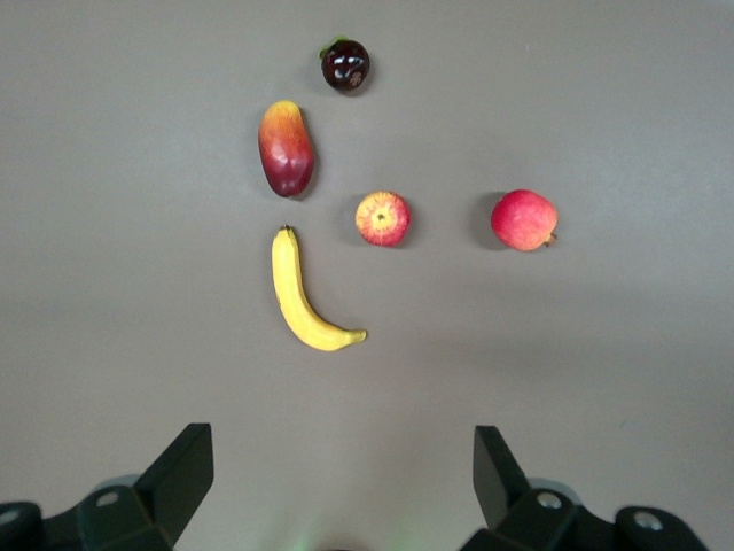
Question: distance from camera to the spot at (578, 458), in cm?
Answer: ~65.6 cm

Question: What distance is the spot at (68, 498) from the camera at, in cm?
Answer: ~71.1 cm

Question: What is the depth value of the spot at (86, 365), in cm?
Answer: ~67.5 cm

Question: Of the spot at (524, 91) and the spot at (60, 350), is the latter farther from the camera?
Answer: yep

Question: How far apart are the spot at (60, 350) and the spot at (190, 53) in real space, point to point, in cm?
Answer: ~48.1 cm

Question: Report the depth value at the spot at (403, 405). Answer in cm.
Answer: ~65.9 cm

